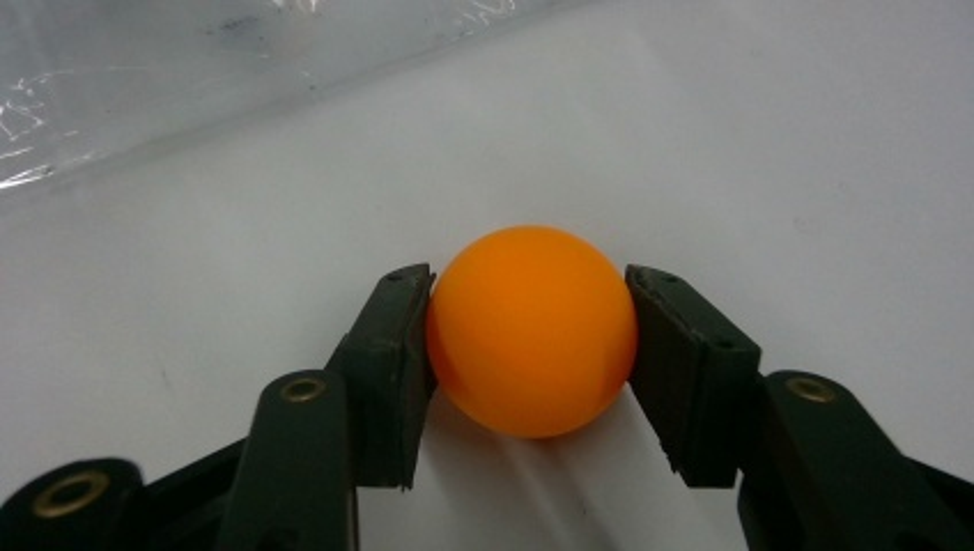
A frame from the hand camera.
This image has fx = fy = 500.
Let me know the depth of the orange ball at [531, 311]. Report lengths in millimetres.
70 mm
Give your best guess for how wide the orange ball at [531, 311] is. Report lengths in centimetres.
3.2 cm
